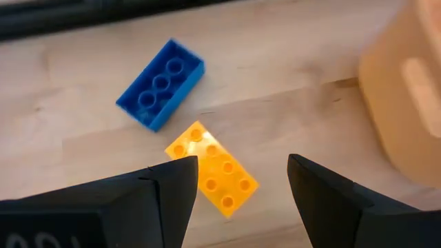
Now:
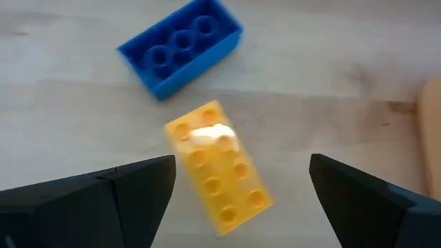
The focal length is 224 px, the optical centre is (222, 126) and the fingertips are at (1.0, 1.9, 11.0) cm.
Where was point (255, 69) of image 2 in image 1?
[223, 86]
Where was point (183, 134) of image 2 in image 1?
[181, 153]
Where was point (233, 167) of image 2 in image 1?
[222, 167]
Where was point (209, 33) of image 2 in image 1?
[179, 71]
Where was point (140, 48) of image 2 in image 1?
[132, 97]
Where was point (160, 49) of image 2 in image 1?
[146, 93]
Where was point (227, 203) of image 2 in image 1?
[225, 194]
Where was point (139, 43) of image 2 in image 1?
[130, 94]
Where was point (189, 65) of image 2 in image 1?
[171, 99]
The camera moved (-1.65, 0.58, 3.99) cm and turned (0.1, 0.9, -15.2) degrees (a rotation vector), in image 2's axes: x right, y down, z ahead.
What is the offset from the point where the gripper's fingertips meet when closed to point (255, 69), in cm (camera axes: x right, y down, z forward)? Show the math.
Same point in image 1: (223, 86)
Lens distortion: small
Corrected for the turn = (223, 86) rotated by (-0.1, -0.9, 15.2) degrees = (230, 88)
Shift in x = 230 - 255 = -25 px
Pixels from centre = 230 - 222 = 8 px
Depth = (focal length × move right - pixels from centre × move ahead) / shift = (224 × (-1.65) - 8 × 3.99) / (-25) = (-369.6 - 31.92) / (-25) = -401.52 / (-25) = 16.1 cm
Right of the camera = (x - centre x) × depth / focal length = (255 - 222) × 16.1 / 224 = 2.4 cm
Down from the camera = (y - centre y) × depth / focal length = (69 - 126) × 16.1 / 224 = -4.1 cm
From the fingertips = (right, down, depth) - fingertips = (2.4, -4.1, 16.1) - (1.0, 1.9, 11.0) = (1.4, -6.0, 5.1) cm
Between the fingers? no
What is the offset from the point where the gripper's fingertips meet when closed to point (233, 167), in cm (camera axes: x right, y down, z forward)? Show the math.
Same point in image 1: (222, 167)
Lens distortion: small
Corrected for the turn = (222, 167) rotated by (-0.1, -0.9, 15.2) degrees = (208, 166)
Shift in x = 208 - 233 = -25 px
Pixels from centre = 208 - 222 = -14 px
Depth = (focal length × move right - pixels from centre × move ahead) / shift = (224 × (-1.65) - (-14) × 3.99) / (-25) = (-369.6 - (-55.86)) / (-25) = -313.74 / (-25) = 12.5 cm
Right of the camera = (x - centre x) × depth / focal length = (233 - 222) × 12.5 / 224 = 0.6 cm
Down from the camera = (y - centre y) × depth / focal length = (167 - 126) × 12.5 / 224 = 2.3 cm
From the fingertips = (right, down, depth) - fingertips = (0.6, 2.3, 12.5) - (1.0, 1.9, 11.0) = (-0.4, 0.4, 1.5) cm
Between the fingers? maybe
